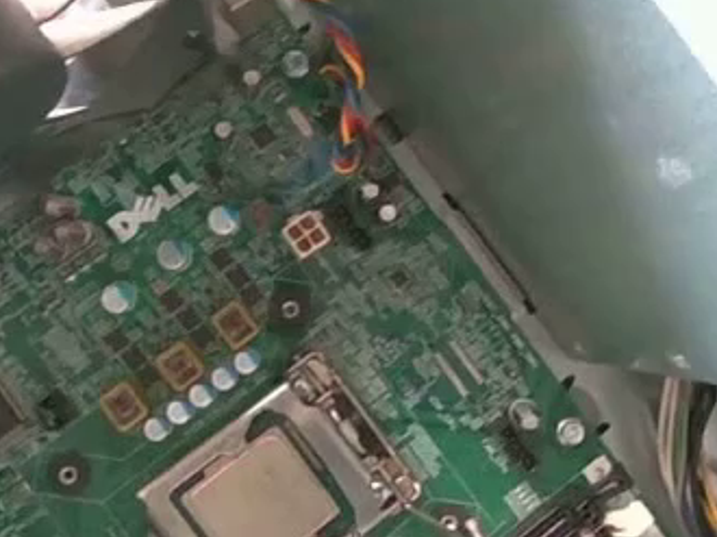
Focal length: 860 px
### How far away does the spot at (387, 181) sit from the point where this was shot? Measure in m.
Roughly 0.249 m

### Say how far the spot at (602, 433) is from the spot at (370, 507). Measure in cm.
Roughly 7.6 cm

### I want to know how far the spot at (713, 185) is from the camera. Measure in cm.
Roughly 12.9 cm

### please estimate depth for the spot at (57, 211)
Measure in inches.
Roughly 9.0 in

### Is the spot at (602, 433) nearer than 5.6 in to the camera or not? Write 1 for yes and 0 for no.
0

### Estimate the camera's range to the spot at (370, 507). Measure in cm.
Roughly 24.2 cm

